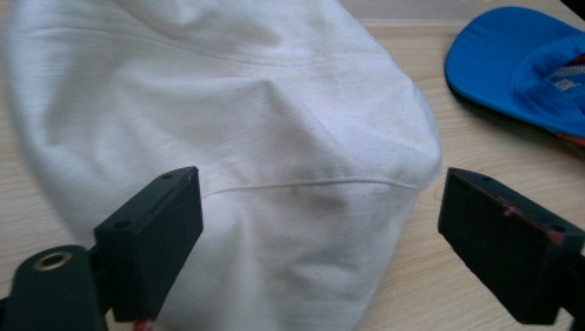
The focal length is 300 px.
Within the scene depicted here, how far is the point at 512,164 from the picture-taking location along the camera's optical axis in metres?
0.24

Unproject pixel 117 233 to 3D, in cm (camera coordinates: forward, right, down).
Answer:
(6.2, -3.7, 1.4)

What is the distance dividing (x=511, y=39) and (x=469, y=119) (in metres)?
0.12

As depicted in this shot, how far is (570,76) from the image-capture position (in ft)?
0.92

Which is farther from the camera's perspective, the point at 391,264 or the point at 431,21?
the point at 431,21

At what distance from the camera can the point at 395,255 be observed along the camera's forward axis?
18.1 cm

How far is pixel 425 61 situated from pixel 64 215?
31.8 cm

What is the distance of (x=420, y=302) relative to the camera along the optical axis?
16.9cm

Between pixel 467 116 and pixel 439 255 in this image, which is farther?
pixel 467 116

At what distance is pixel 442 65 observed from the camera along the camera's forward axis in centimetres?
30.2

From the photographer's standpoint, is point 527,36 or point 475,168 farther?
point 527,36

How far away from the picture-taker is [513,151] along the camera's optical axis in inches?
10.06

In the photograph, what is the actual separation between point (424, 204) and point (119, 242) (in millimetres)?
191

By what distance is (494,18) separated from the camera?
0.30 m

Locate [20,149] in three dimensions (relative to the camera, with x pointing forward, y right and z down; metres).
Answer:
(0.163, -0.150, -0.009)

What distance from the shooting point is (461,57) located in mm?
302

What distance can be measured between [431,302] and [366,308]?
42mm
